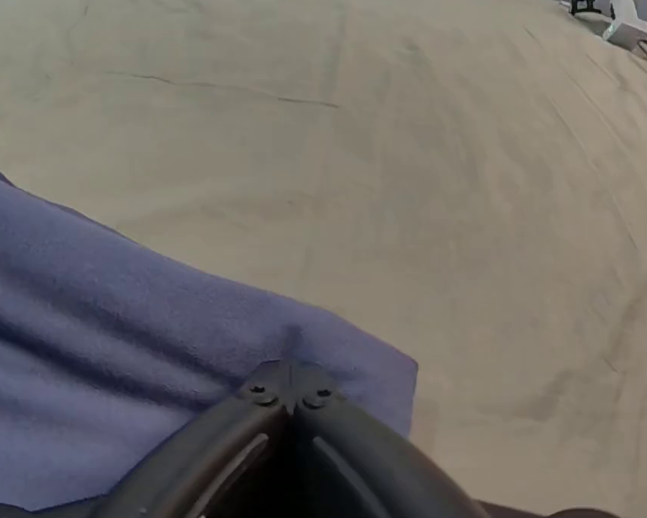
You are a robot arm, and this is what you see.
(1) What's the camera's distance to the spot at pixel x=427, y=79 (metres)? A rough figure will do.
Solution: 0.33 metres
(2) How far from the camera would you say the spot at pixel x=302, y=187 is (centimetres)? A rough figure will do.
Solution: 22 centimetres
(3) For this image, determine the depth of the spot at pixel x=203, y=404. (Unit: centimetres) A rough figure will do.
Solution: 12 centimetres
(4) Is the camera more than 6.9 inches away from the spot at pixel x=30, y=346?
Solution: no
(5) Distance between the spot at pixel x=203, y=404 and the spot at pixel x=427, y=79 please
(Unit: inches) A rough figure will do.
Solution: 12 inches
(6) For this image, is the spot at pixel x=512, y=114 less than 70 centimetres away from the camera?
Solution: yes
